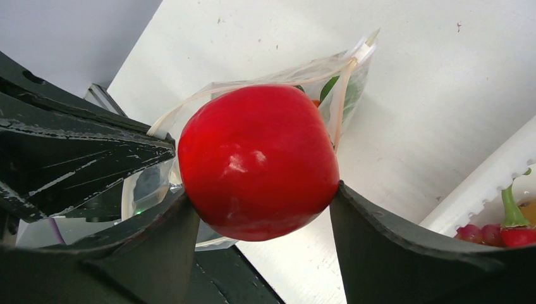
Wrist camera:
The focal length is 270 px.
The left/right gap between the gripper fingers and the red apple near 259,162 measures 0.2 cm to the left.
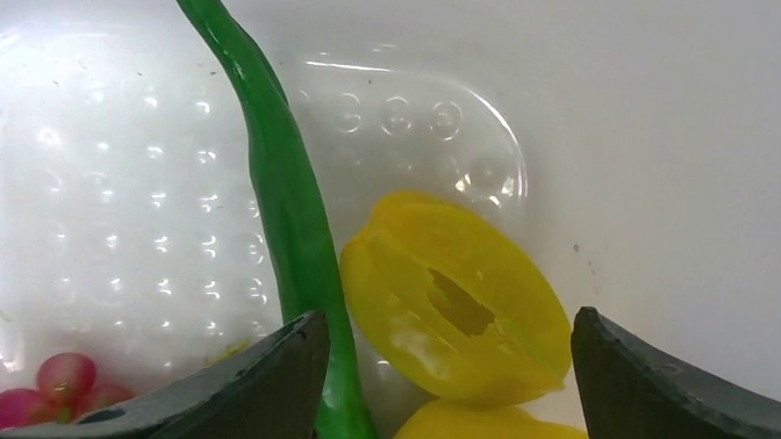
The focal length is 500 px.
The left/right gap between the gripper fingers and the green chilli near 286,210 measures 4.9 cm to the left.
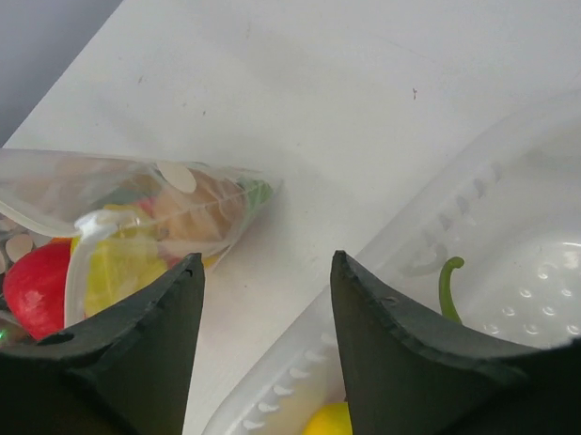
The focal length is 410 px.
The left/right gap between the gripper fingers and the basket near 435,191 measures 8.2 cm to the right.
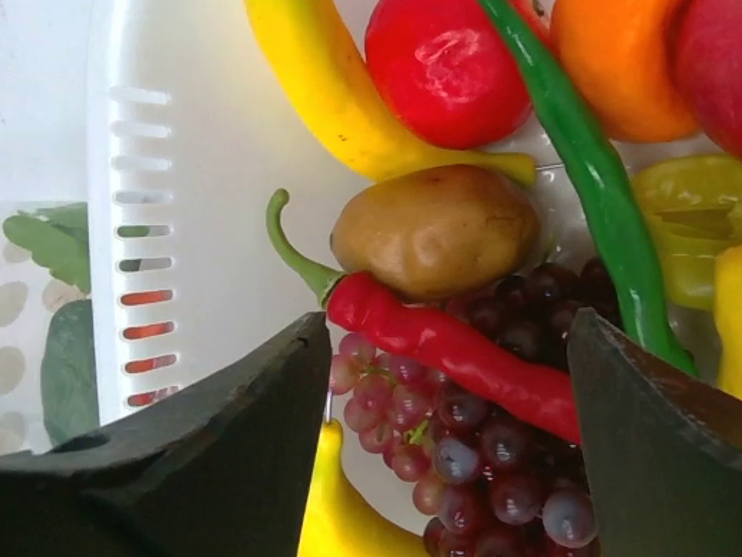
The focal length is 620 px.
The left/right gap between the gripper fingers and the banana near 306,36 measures 5.4 cm to the left.
